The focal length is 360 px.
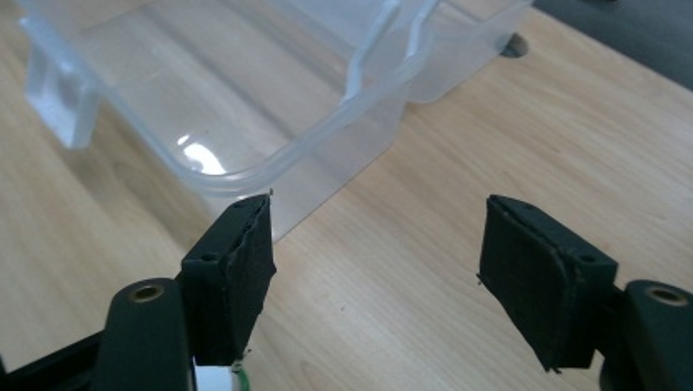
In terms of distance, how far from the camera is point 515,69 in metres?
0.380

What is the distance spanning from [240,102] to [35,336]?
0.738 feet

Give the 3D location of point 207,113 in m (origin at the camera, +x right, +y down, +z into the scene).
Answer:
(-0.123, -0.072, 0.319)

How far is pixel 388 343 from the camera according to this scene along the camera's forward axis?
0.237m

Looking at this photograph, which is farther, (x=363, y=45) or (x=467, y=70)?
(x=467, y=70)

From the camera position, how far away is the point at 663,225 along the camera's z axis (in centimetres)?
29.7

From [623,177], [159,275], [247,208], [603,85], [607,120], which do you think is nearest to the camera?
[247,208]

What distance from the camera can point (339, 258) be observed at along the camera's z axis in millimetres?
264

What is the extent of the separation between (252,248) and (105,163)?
0.883 feet

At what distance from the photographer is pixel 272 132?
31.5cm

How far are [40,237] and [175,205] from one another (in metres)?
0.092

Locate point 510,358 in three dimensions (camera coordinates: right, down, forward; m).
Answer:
(0.108, 0.108, 0.238)

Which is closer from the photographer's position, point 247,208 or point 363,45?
point 247,208

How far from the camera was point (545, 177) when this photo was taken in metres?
0.313

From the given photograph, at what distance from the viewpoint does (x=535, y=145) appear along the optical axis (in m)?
0.330

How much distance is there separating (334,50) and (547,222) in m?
0.335

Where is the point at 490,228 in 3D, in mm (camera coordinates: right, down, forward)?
(38, 9, 95)

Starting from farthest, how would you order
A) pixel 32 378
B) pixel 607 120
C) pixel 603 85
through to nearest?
pixel 603 85
pixel 607 120
pixel 32 378

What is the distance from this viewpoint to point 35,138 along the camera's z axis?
294mm

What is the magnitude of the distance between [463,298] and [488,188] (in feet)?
0.324

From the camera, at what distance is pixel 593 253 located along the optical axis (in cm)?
6.9

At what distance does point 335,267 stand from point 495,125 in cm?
20.4

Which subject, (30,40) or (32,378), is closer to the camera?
(32,378)
